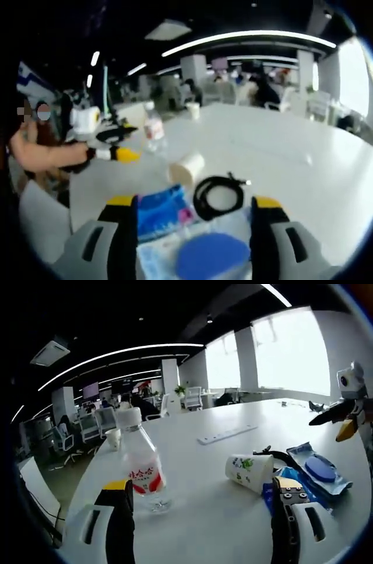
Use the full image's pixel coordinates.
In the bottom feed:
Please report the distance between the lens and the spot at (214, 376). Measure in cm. ~407.2 cm
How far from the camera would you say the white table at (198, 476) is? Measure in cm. ~26.4 cm
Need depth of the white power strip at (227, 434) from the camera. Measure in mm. ~483 mm
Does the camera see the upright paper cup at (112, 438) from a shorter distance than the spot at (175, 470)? no
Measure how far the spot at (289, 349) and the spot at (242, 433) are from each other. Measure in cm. ~244.8 cm
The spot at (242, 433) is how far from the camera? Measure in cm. ~47.4 cm
